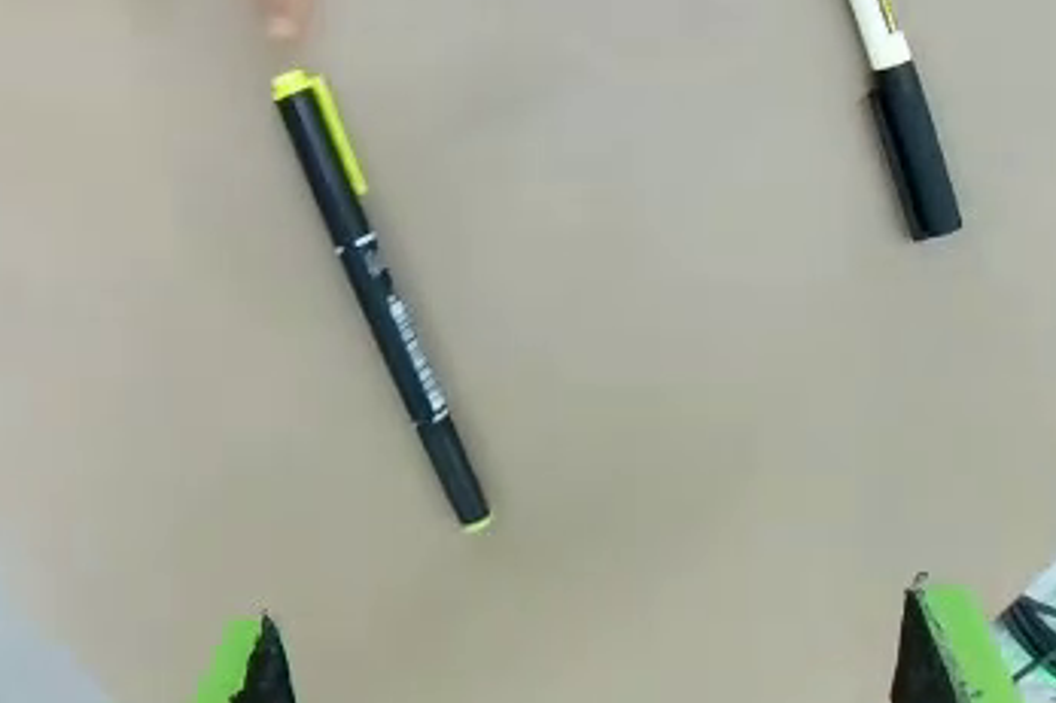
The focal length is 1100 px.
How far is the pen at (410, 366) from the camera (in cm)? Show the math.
Actual size ≈ 13.3 cm
Opposite edges: (293, 72), (475, 527)
Size in the image = √((475 - 293)² + (527 - 72)²) = 490 px
Distance = focal length × actual size / size in the image = 1100 × 13.3 / 490 = 29.9 cm
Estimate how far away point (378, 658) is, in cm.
31.1
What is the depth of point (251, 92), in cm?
28.5
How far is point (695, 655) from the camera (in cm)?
32.1
